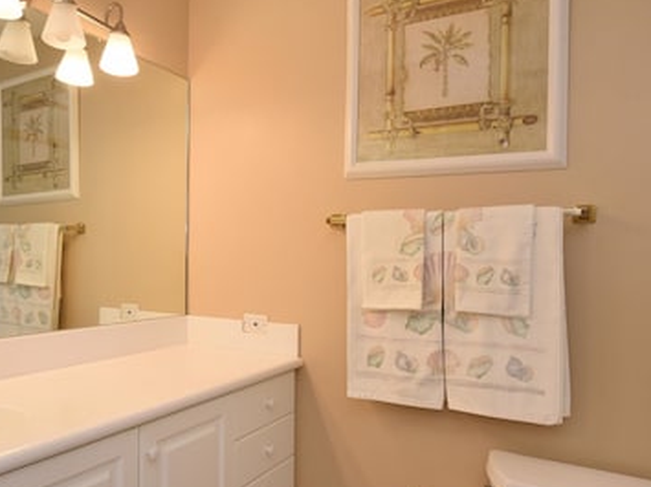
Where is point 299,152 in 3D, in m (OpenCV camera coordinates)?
(-0.10, -0.32, 1.74)

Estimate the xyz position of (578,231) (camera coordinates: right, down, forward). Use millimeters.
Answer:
(687, -29, 1353)

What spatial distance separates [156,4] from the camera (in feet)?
6.06

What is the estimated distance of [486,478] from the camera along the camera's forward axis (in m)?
1.41

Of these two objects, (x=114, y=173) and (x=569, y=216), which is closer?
(x=569, y=216)

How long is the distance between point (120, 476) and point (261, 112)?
1.30 m

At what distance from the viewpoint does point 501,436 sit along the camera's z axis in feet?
4.64

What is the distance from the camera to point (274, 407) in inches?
61.8

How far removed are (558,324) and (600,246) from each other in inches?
9.7

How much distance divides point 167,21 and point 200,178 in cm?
62

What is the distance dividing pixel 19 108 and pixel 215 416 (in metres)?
1.09

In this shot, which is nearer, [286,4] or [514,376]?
[514,376]

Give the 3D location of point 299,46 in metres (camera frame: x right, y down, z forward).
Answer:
(-0.10, -0.71, 1.75)

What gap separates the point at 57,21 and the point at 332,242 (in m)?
1.08

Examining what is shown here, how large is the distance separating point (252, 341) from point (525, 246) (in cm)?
101

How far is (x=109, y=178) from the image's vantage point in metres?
1.70

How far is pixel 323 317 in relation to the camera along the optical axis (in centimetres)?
167

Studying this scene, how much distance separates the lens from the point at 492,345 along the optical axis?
4.43 ft

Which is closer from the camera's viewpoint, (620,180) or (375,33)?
(620,180)

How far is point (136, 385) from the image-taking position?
1293 millimetres

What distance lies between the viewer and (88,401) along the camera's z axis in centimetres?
113
